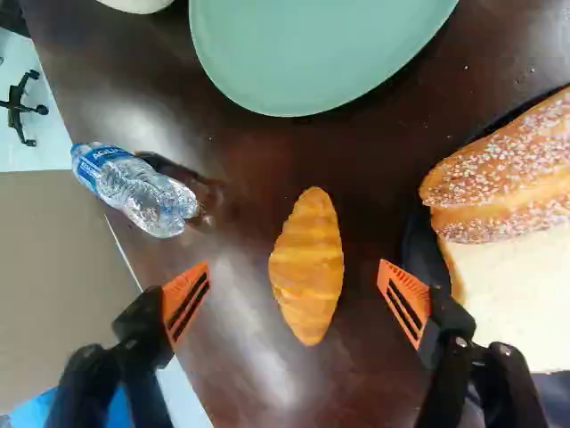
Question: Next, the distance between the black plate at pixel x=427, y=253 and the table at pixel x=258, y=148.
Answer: 7.1 inches

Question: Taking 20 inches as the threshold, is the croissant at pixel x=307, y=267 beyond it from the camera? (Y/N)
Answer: N

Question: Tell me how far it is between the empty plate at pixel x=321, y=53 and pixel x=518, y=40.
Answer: 5.6 inches

